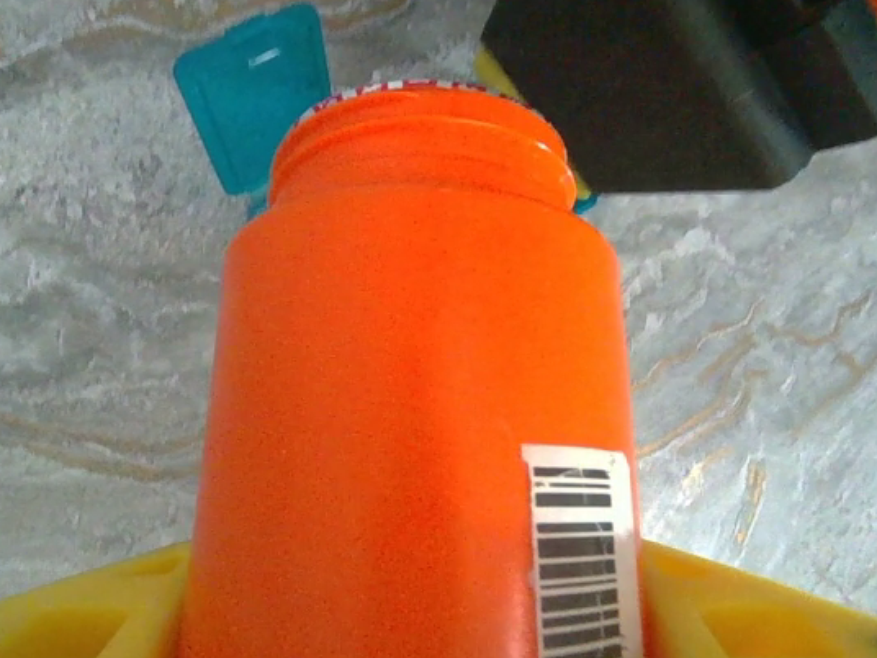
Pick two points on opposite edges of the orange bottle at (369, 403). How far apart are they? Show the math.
True span: about 4.5 cm
Opposite edges: (211, 403), (629, 403)
Apparent span = 629 - 211 = 418 px
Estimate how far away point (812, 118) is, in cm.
9.7
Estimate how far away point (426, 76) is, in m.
0.177
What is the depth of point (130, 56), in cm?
16.5
